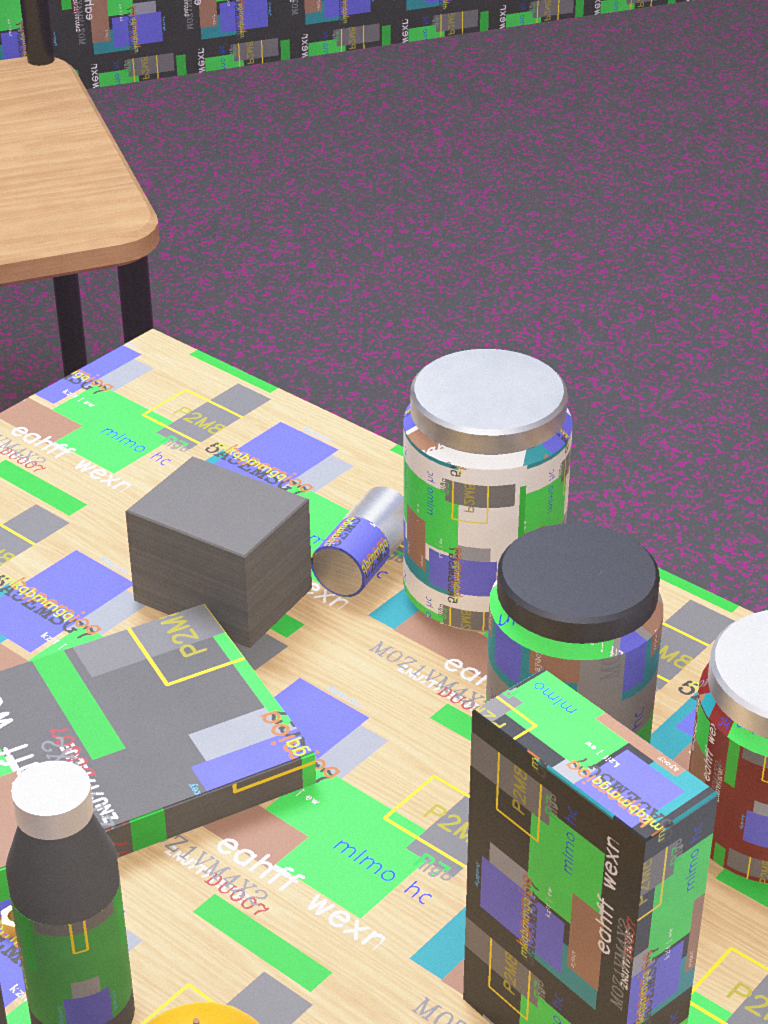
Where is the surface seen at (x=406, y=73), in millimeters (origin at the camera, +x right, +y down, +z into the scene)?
(35, -689, 3113)

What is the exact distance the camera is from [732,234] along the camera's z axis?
105.66 inches

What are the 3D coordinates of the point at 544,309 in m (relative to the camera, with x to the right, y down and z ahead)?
(0.205, -0.258, 2.525)

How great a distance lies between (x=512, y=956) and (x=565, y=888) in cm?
6.6

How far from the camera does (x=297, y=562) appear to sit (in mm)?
1046

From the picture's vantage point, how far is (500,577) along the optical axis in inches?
34.84

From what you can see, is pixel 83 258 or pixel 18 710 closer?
pixel 18 710

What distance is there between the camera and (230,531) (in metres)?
1.011

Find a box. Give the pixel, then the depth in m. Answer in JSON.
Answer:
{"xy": [580, 865], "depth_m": 0.729}

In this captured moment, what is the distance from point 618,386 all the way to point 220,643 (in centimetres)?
143.9

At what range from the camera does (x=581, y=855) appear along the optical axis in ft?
2.382

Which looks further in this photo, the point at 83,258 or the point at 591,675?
the point at 83,258

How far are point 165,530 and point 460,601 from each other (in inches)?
6.15

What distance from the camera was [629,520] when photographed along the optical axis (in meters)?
2.160

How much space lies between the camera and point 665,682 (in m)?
1.008

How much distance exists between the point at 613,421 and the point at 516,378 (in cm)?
133.1

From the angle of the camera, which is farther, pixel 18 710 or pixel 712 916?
pixel 18 710

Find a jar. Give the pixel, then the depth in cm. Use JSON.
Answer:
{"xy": [479, 475], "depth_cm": 97.5}

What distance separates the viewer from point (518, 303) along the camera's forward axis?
2.537 m
